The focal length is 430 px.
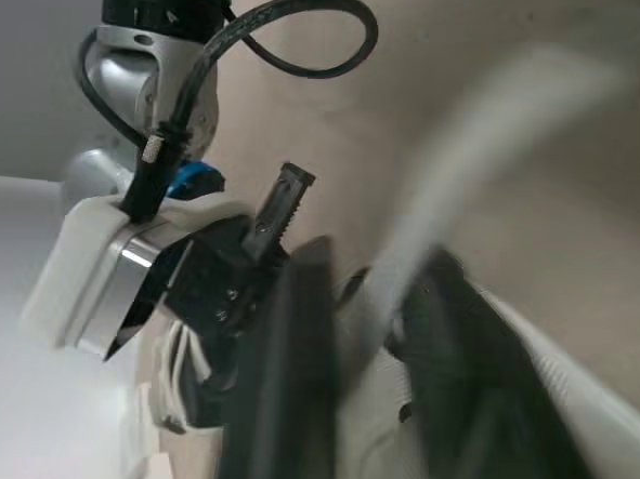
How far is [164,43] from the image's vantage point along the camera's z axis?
216mm

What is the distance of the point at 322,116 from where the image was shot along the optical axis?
28.9 cm

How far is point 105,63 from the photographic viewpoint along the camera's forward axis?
0.217 m

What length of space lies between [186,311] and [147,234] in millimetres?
41

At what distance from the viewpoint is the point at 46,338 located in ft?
0.441

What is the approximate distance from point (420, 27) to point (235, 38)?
10.2 centimetres

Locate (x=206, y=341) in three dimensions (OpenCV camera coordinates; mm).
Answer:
(-47, 42, 176)

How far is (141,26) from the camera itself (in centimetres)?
21.4

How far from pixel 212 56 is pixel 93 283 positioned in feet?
0.333

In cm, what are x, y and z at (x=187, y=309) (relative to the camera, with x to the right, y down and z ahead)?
(-5.3, 2.8, 17.2)

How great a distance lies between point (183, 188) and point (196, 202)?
0.028 metres

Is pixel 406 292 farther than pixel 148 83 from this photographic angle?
No

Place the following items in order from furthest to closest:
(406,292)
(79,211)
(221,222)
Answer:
(221,222), (79,211), (406,292)

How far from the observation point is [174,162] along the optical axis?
159mm

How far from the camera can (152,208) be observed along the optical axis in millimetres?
154

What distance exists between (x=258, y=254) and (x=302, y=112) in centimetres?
16.7

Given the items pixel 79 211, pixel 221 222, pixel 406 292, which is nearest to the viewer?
pixel 406 292

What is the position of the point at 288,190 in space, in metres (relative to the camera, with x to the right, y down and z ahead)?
(-0.013, -0.021, 0.178)

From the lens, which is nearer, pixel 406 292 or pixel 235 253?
pixel 406 292

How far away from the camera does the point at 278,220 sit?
17.9 cm

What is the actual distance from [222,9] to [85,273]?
0.568ft

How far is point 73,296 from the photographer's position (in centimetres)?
13.4

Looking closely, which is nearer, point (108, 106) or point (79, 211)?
point (79, 211)
